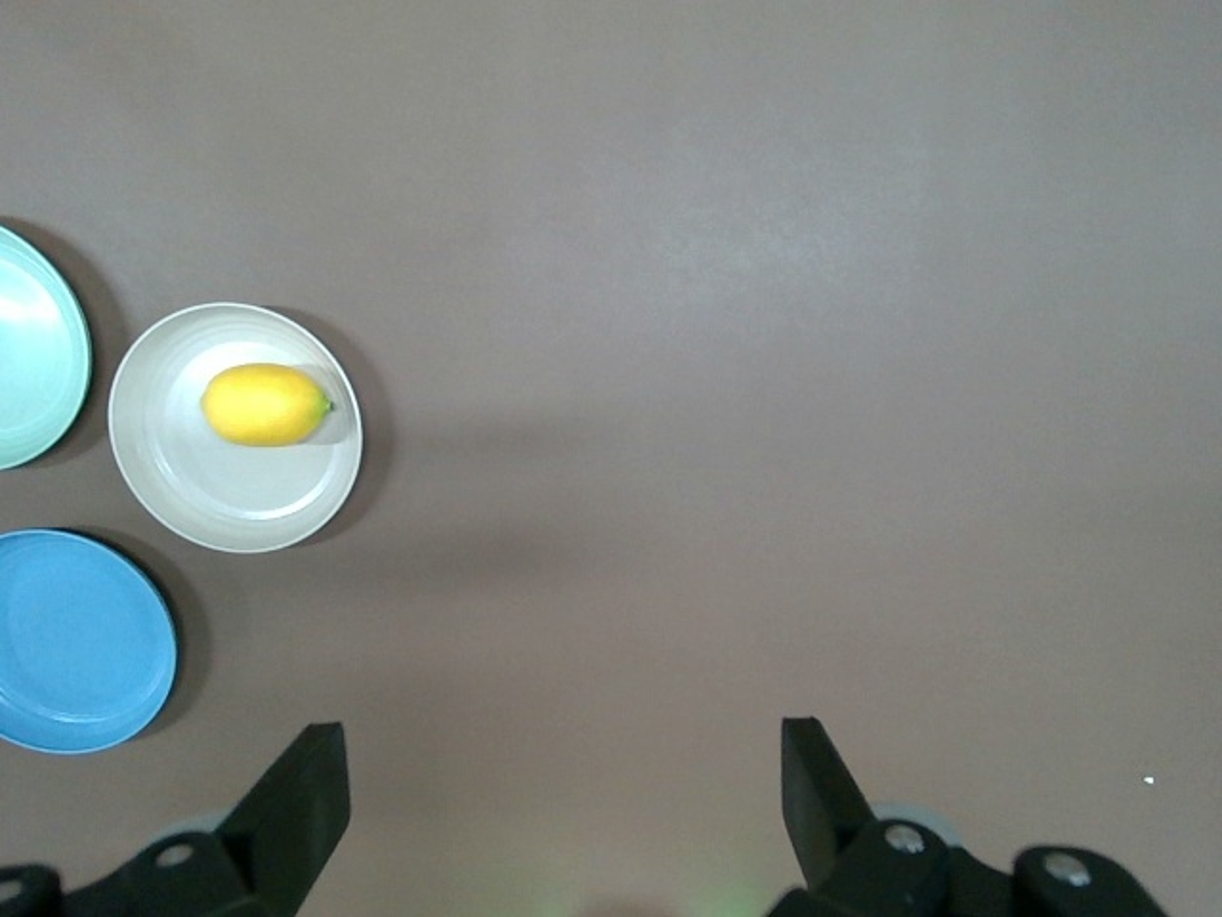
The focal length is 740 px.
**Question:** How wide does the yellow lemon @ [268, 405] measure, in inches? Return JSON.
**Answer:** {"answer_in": 2.4}

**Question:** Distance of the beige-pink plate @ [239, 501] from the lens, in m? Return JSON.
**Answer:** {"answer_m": 0.609}

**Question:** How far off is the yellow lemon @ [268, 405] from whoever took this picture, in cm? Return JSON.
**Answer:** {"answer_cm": 53.0}

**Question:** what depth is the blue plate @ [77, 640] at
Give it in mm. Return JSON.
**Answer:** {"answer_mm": 629}

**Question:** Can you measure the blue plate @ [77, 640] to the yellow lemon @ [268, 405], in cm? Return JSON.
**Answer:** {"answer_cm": 30.5}

